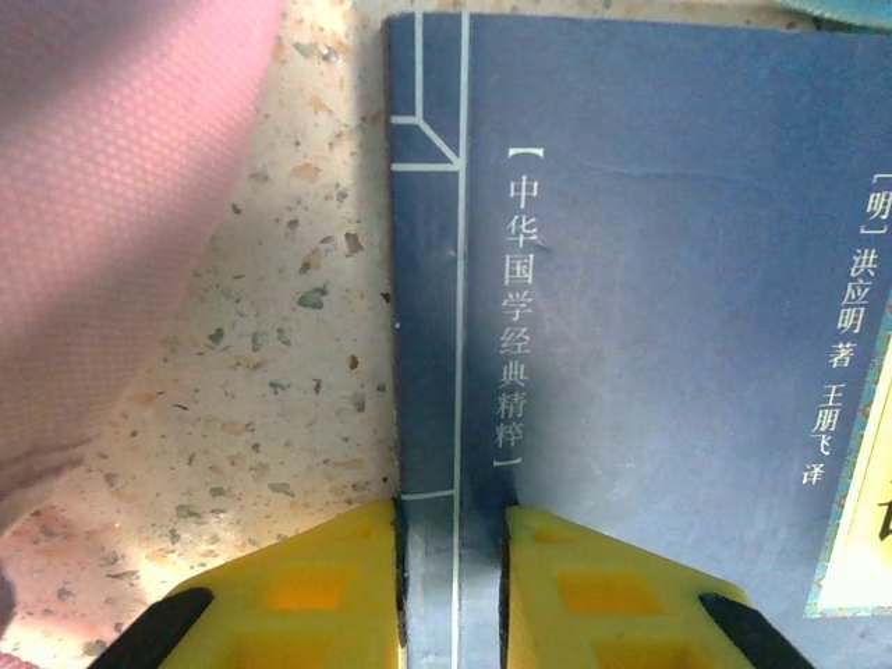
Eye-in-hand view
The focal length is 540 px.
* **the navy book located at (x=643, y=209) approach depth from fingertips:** 0.9 centimeters
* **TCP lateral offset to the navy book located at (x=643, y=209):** 2.7 centimeters to the right
